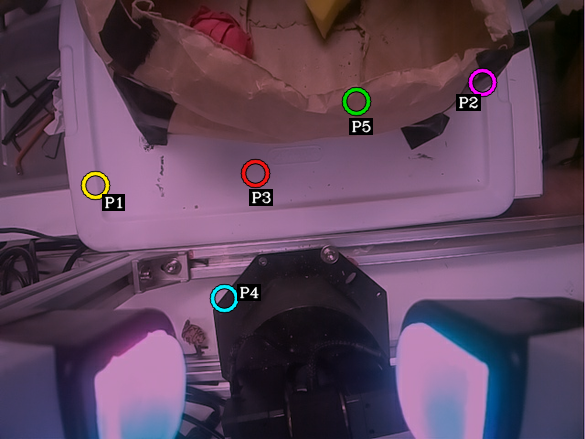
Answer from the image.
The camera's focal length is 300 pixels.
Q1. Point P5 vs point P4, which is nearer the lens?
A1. That would be point P5.

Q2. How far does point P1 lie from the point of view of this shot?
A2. It's 0.246 metres away.

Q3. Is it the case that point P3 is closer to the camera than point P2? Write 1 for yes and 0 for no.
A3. 0

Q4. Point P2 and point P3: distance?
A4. The distance is about 0.167 metres.

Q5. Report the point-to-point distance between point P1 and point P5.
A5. It's about 0.220 metres.

